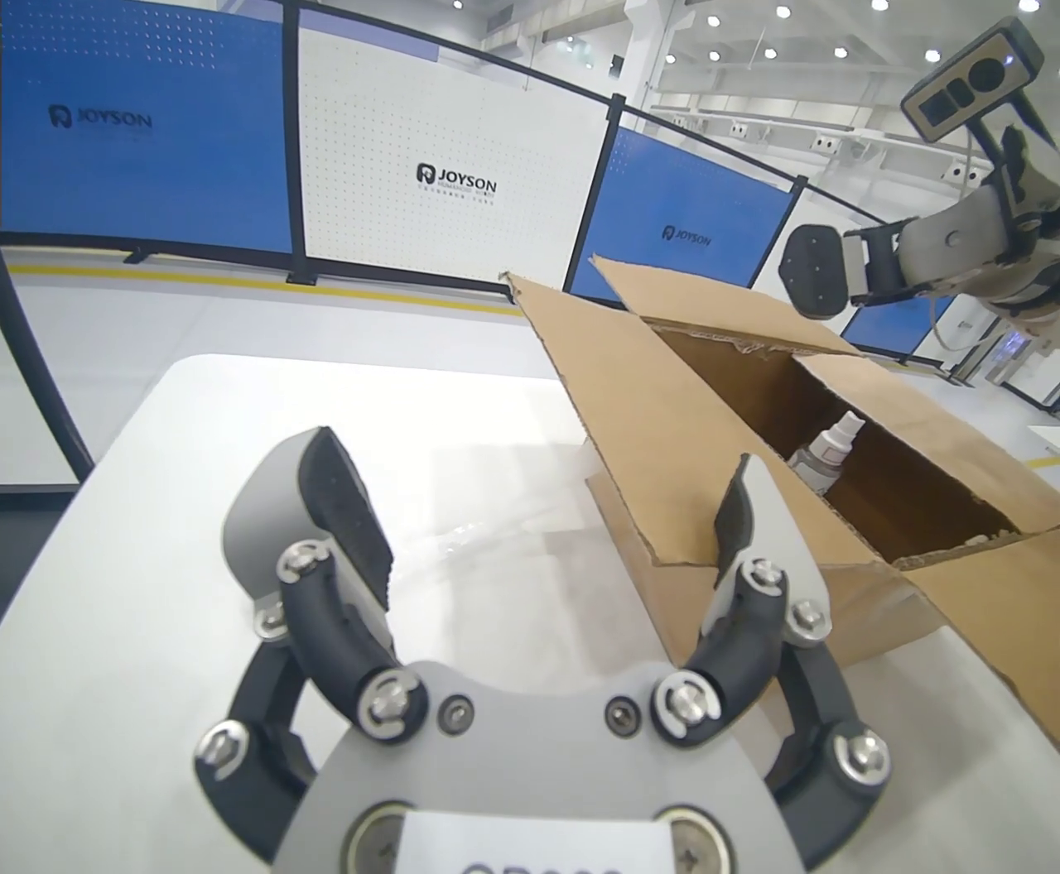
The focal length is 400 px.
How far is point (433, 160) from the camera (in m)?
1.880
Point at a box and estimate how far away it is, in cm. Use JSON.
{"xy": [715, 372], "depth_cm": 37.8}
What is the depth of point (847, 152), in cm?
510.2
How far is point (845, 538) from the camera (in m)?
0.151
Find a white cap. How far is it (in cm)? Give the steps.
Location: (833, 444)
Endpoints: (820, 460), (857, 414)
Size in pixels = √((857 − 820)² + (460 − 414)²) = 59 px
Actual size ≈ 4.7 cm
Depth = focal length × actual size ÷ size in pixels = 400 × 4.7 ÷ 59 = 31.9 cm
